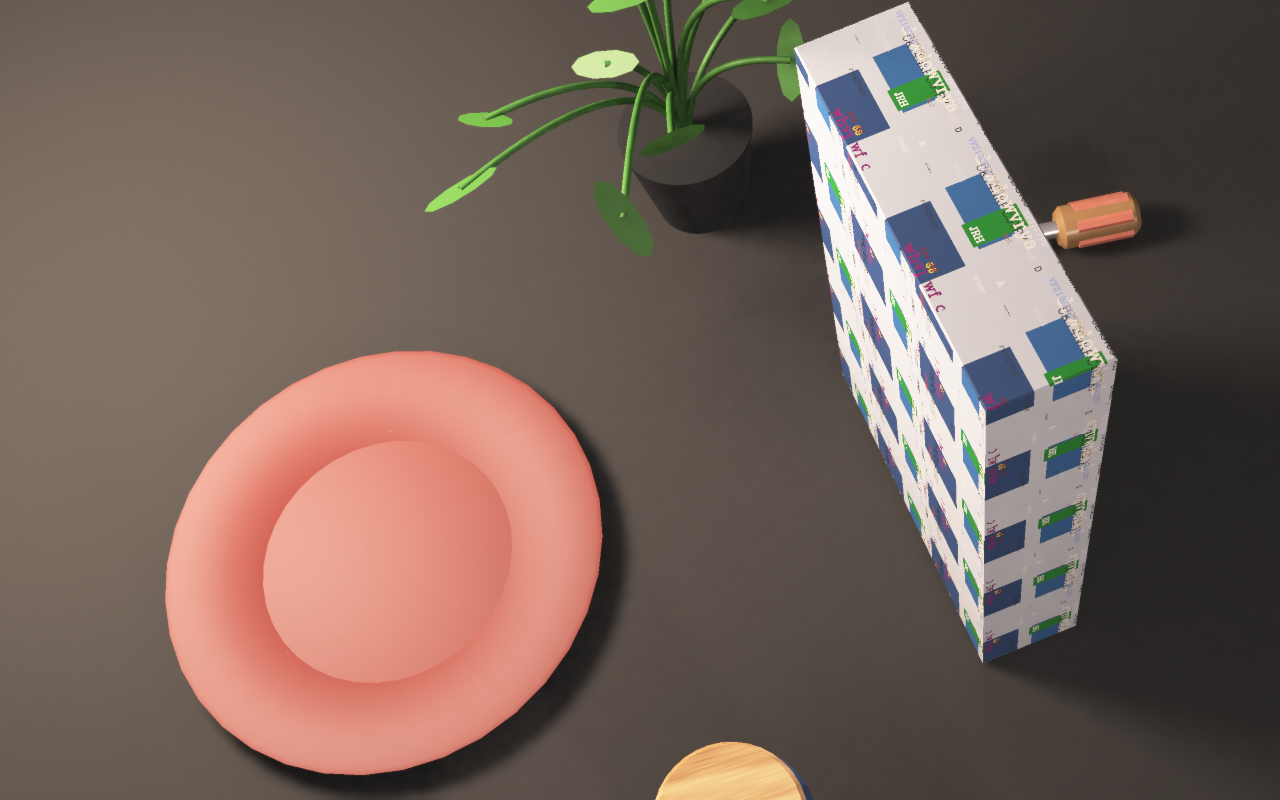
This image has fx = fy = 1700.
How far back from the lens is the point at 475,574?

966 mm

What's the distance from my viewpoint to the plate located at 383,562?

979 mm

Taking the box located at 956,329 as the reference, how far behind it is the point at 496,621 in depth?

301 mm

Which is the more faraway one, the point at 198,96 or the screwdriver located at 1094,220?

The point at 198,96

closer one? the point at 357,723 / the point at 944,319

The point at 944,319

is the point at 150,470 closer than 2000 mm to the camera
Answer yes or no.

Yes

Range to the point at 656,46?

925 mm

